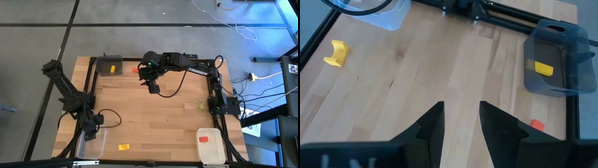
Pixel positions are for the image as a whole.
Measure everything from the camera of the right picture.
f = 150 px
end effector tip to the yellow block seen at column 337, row 52 distance: 43.7cm
